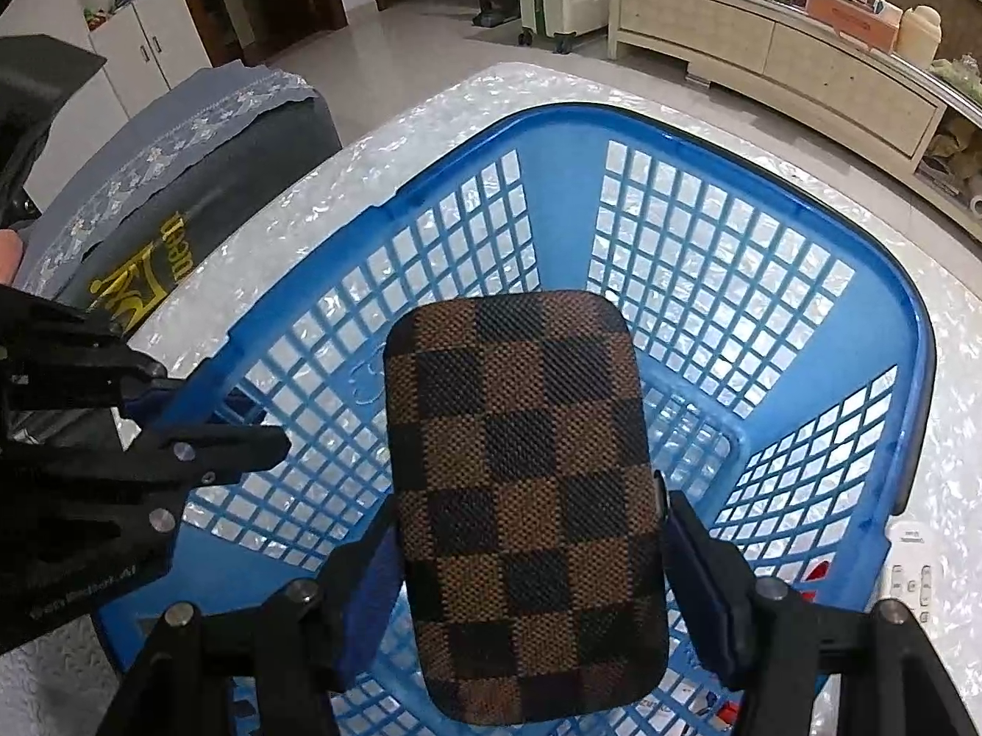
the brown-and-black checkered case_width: 61 mm
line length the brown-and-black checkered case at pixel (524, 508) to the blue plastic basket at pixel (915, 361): 123 mm
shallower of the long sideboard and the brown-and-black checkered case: The brown-and-black checkered case
